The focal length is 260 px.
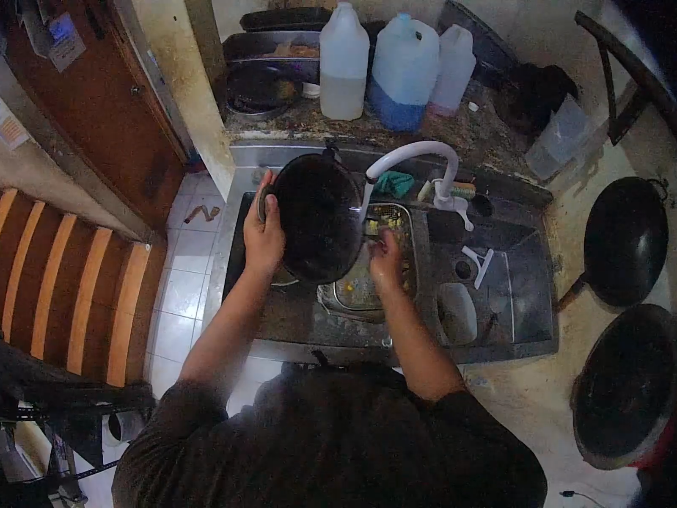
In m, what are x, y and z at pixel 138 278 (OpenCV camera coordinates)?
(-1.218, 0.141, 1.239)

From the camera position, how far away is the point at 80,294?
97.6 cm

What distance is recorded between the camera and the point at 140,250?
1273 millimetres

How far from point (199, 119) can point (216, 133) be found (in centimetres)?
7.6

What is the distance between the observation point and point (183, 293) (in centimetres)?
141.0

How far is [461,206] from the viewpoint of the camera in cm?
59.2

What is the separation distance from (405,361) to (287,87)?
2.389ft

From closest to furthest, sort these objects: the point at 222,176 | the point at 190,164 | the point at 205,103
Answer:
1. the point at 205,103
2. the point at 222,176
3. the point at 190,164

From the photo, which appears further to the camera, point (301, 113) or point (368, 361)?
point (301, 113)

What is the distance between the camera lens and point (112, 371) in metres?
0.953

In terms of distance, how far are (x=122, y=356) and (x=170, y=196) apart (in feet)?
3.679

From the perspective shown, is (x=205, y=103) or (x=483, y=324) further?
(x=483, y=324)

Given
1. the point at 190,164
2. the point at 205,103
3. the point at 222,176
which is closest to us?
the point at 205,103

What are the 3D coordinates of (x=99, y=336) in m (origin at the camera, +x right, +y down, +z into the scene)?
(-1.380, 0.479, 0.968)

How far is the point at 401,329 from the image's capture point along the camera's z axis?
17.97 inches

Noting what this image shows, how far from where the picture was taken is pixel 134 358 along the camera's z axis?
1101 millimetres

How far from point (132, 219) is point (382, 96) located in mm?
1488

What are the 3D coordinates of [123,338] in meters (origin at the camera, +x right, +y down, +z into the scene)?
(-1.258, 0.497, 1.087)

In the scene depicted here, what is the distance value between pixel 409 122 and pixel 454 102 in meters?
0.189

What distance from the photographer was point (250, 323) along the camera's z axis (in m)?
0.371

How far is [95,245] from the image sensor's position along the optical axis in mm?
1091

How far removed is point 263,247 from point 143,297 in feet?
4.785

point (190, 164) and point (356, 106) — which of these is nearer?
point (356, 106)
